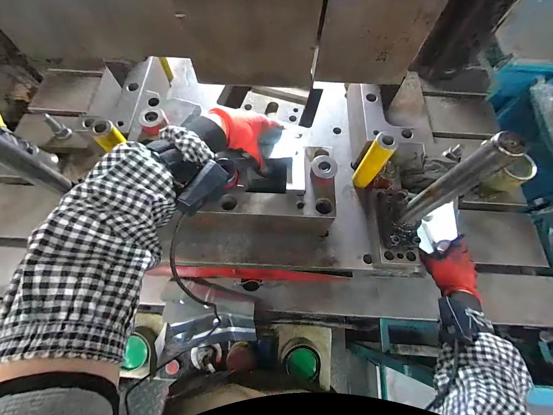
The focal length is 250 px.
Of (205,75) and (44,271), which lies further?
(44,271)

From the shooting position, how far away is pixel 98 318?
20.0 centimetres

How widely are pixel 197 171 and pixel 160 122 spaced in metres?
0.15

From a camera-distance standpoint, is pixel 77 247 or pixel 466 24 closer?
pixel 77 247

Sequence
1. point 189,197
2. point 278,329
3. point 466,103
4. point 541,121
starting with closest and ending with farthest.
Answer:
point 189,197 → point 278,329 → point 466,103 → point 541,121

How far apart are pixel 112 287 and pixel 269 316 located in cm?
43.2

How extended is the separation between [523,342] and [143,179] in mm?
960

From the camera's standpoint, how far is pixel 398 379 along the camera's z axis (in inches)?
35.38

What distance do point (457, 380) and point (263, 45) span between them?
1.478ft

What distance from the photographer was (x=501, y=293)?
0.61 meters

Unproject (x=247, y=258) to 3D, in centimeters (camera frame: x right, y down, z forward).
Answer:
(-5.7, 10.0, 49.3)

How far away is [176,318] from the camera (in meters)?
0.52

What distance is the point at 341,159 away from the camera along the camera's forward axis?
584 mm

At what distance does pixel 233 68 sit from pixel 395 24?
0.392 feet

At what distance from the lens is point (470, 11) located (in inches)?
13.09

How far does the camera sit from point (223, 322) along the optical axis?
0.53 m

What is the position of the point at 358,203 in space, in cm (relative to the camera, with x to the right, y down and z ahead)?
(17.8, -1.0, 54.3)

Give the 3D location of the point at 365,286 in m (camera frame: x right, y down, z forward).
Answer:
(0.211, 0.186, 0.598)

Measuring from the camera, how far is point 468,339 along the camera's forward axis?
36.5 centimetres

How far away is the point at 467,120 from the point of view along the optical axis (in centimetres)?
87.5

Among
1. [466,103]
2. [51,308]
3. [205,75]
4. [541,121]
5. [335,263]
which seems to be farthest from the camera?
[541,121]

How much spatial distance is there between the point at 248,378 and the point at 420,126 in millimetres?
822

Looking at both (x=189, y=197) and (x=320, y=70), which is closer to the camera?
(x=320, y=70)
